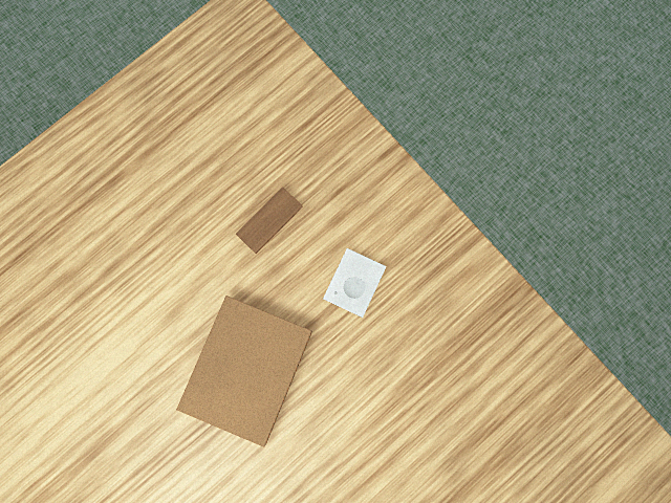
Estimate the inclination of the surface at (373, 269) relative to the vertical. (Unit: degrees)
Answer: 90
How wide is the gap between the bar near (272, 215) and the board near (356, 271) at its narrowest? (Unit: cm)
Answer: 7.7
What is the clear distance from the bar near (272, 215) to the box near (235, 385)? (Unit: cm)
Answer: 6.1
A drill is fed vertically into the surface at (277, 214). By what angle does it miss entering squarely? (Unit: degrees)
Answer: 0
